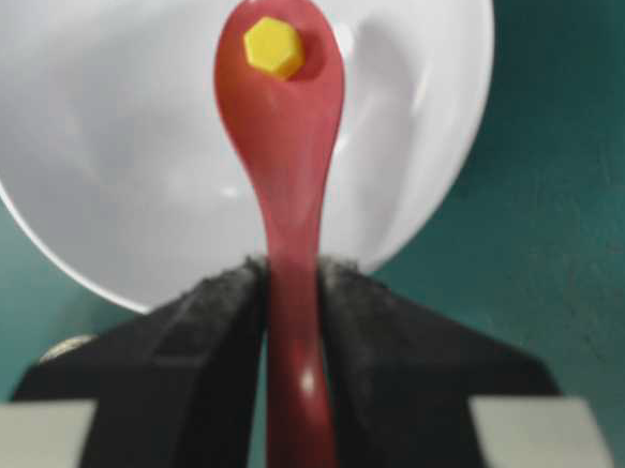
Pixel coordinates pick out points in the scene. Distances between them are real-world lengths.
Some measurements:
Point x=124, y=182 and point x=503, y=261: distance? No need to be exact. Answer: approx. 13 cm
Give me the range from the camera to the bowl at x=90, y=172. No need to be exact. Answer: approx. 23 cm
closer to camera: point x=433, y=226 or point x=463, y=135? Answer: point x=463, y=135
